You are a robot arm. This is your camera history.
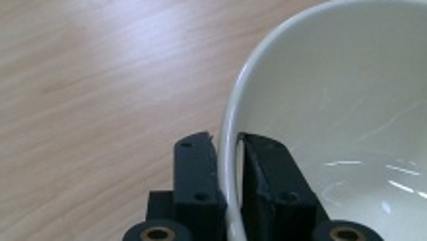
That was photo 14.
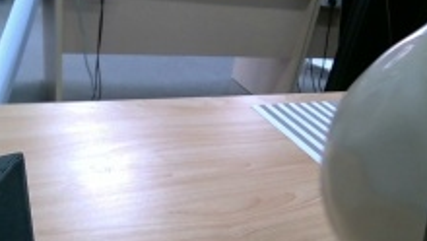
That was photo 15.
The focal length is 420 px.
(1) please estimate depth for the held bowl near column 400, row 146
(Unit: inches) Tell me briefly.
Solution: 5.7 in.
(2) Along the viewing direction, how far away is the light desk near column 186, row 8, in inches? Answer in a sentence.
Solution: It's about 68.5 in away.
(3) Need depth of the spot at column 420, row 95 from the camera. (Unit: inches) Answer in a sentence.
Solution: That's 5.6 in.
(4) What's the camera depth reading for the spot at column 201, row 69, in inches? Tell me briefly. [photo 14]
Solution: Around 11.7 in.
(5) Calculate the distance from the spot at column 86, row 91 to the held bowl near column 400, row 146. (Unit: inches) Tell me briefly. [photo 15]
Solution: About 75.8 in, straight-line.
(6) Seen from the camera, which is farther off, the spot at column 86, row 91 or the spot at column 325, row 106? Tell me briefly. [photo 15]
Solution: Looks like the spot at column 86, row 91.
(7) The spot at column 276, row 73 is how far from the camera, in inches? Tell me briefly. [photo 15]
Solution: Close to 91.0 in.
